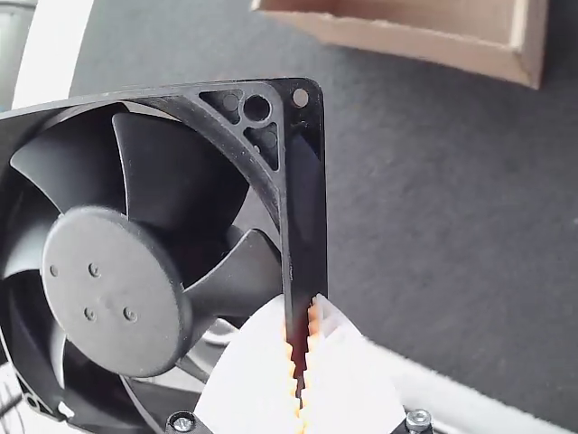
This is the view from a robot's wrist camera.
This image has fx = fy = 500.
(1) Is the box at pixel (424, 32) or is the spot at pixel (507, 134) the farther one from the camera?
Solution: the spot at pixel (507, 134)
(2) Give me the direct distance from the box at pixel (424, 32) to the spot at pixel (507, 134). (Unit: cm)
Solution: 9.6 centimeters
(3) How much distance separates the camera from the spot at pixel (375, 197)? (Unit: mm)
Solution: 353 millimeters
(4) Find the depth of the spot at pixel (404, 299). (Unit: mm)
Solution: 344 millimeters
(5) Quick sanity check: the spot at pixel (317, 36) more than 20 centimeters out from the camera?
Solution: yes
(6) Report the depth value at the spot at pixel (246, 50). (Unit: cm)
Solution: 41.2 centimeters
